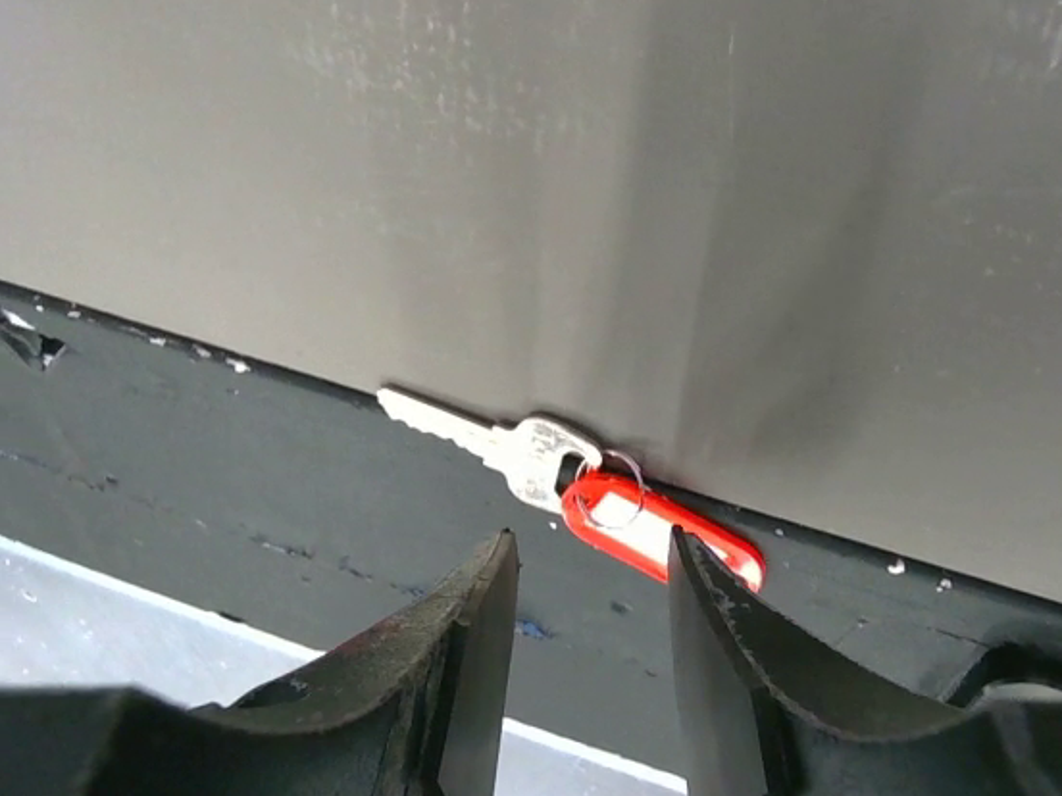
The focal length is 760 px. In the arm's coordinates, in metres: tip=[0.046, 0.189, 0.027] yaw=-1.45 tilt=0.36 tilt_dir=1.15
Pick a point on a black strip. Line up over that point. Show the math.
Black strip: at (189, 473)
Going straight down, the gripper lands at: (615, 492)
Offset right in the image ≈ -0.125 m
Offset up in the image ≈ -0.030 m (measured in the arm's xy plane; from this camera angle, the point appears above the landing spot)
Image right, in the arm's axes = (cos(yaw), sin(yaw)) = (cos(-1.45), sin(-1.45)) = (0.121, -0.993)
Image up, in the arm's axes = (-sin(yaw), cos(yaw)) = (0.993, 0.121)
Move = offset right × image right + offset up × image up = -0.125 × (0.121, -0.993) + (-0.030) × (0.993, 0.121) = (-0.045, 0.120) m
Target = tip + move = (0.046, 0.189) + (-0.045, 0.120) = (0.001, 0.309) m
Length of the move = √((-0.045)² + 0.120²) = 0.128 m
Already lined up (within 0.02 m)? 0.128 ≥ 0.02, so no
